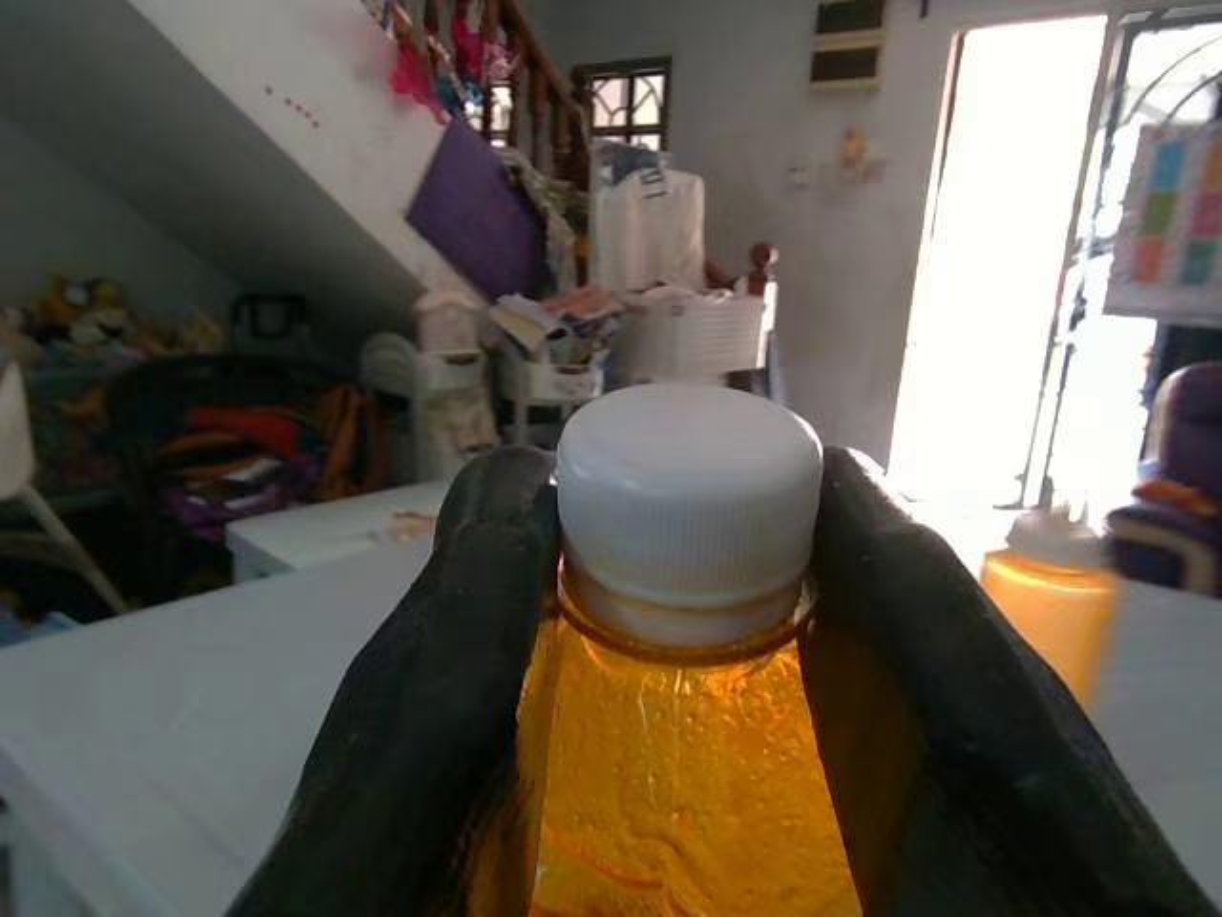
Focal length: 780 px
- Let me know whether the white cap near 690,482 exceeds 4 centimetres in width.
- no
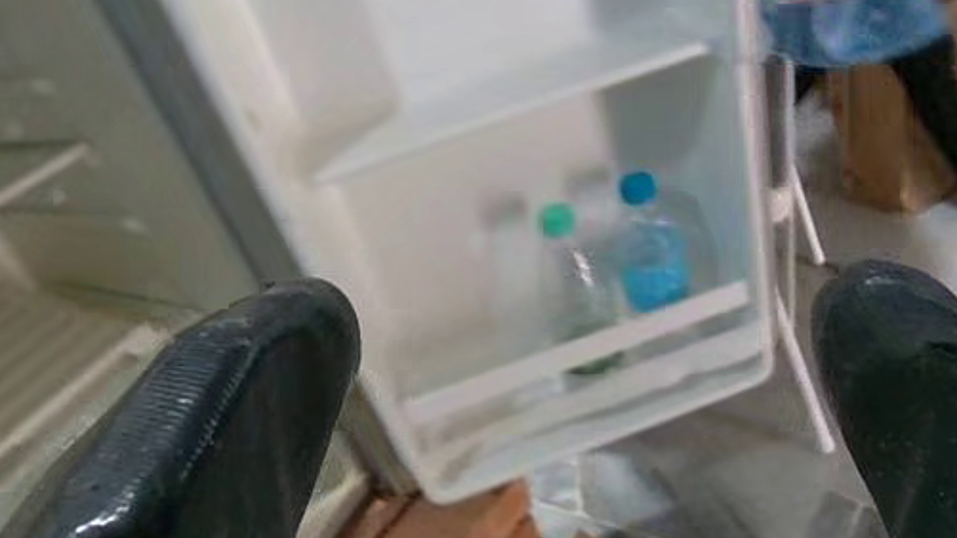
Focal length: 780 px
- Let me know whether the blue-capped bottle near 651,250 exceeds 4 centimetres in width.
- yes
